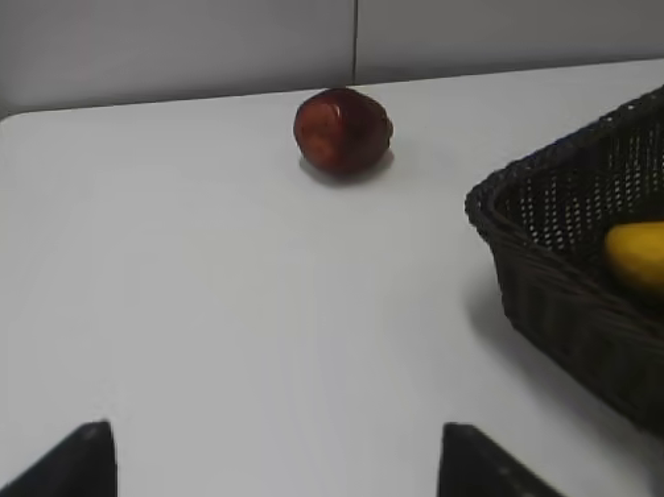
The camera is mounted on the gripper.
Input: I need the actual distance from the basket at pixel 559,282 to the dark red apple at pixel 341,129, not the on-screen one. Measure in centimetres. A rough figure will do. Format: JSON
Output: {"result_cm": 25}
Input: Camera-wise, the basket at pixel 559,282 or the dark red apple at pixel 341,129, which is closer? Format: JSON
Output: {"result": "basket"}
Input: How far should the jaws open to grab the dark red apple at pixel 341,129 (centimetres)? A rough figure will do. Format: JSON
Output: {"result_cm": 8}
